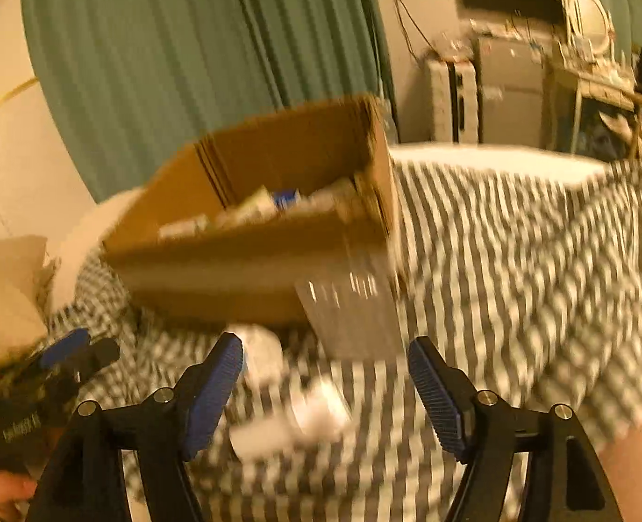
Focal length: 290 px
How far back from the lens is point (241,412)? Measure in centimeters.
23.4 cm.

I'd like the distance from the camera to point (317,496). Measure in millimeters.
158 mm.

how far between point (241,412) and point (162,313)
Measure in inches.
5.4 in.

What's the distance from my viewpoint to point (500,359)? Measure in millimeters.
185 mm.

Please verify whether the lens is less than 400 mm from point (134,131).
Nope.

